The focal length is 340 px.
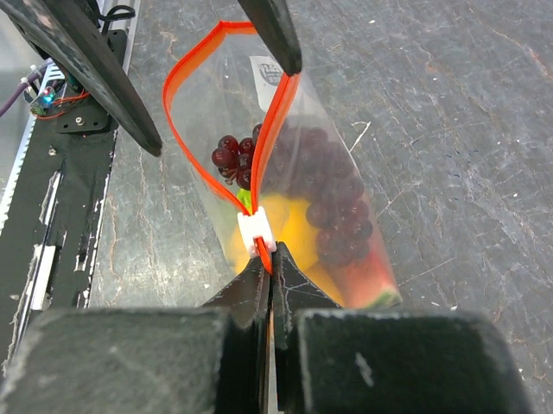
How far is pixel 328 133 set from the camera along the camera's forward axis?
0.42 m

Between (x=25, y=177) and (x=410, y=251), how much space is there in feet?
1.52

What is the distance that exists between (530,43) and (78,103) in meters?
0.65

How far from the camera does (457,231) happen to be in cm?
36.3

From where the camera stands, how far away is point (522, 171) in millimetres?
391

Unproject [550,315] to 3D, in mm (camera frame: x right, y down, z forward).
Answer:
(264, 103, 322)

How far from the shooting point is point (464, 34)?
19.53 inches

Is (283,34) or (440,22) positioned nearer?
(283,34)

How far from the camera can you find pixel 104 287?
0.35 meters

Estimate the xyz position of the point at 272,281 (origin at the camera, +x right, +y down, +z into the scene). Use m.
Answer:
(-0.001, 0.023, 0.104)

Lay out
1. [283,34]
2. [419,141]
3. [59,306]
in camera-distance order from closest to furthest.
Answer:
[283,34], [59,306], [419,141]

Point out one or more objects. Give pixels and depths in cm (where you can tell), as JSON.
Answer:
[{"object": "red-orange zipper", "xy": [276, 121]}, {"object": "watermelon wedge", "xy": [372, 289], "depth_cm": 33.5}]

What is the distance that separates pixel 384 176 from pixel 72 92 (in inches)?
17.24

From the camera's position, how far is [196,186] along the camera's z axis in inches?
15.30

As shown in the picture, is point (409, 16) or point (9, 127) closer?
point (9, 127)

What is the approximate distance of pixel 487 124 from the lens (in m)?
0.42

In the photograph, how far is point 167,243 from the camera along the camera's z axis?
371mm

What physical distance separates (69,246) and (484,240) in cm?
45.4
